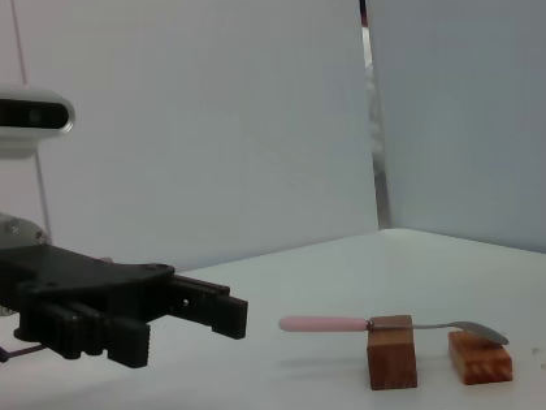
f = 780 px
Relative to the camera, pixel (x=397, y=254) sits at a depth of 88 centimetres.
From pixel (x=425, y=17) to pixel (x=459, y=387) it is 53 centimetres.
Seen from the camera, of pixel (x=506, y=354) and pixel (x=303, y=260) the further one is pixel (x=303, y=260).
Along the camera's viewing axis, pixel (x=72, y=185) is 87 centimetres out.
The depth of pixel (x=425, y=17) is 90 centimetres.
Pixel (x=397, y=254) and pixel (x=506, y=354) are 40 centimetres apart.
